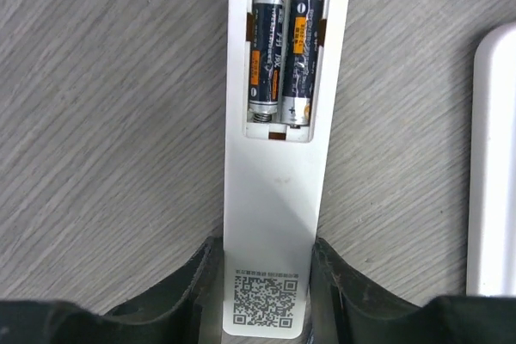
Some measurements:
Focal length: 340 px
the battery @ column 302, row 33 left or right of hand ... right
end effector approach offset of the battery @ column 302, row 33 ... 25 mm
